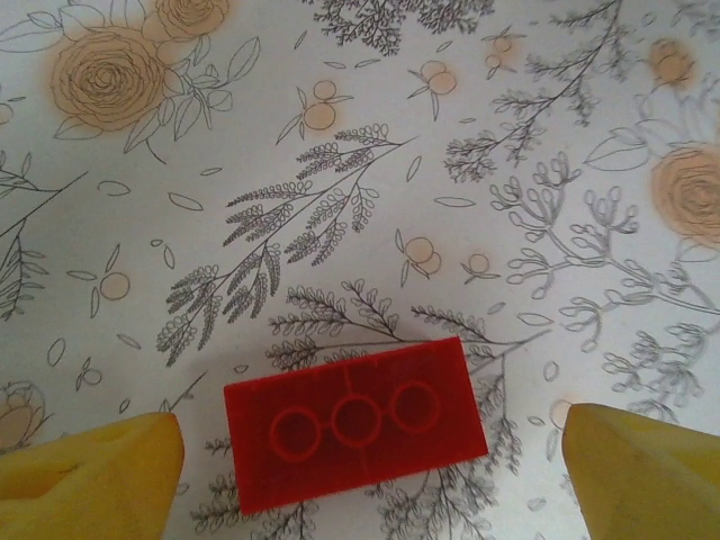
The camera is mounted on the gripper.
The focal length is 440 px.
(1) how much distance between gripper fingers and the flat red lego at pixel (354, 422)
Answer in cm. Roughly is fine. Return JSON.
Solution: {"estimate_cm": 2}
